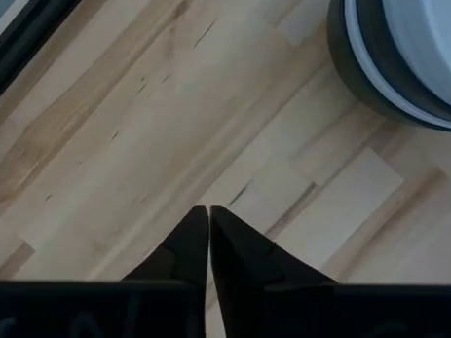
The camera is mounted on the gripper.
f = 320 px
The planar move that aligns the end effector with the white bowl @ (x=440, y=19) is 8.9 cm right and 6.8 cm up.
